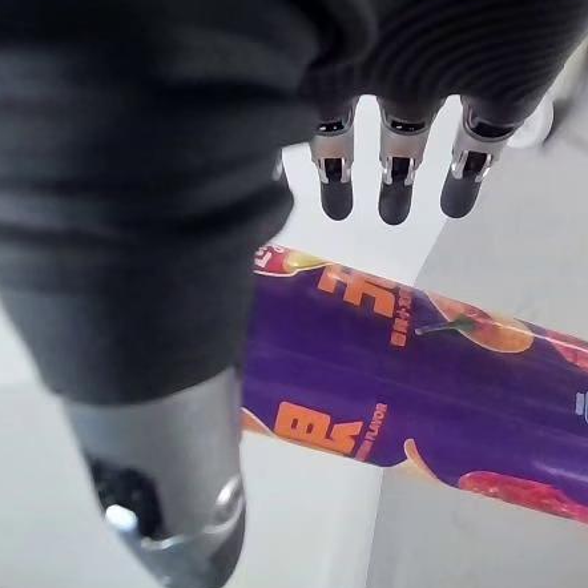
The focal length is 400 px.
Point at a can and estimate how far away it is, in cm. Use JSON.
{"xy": [375, 370], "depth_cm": 11.9}
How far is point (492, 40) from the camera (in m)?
0.073
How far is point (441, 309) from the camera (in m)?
0.136
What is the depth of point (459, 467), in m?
0.125
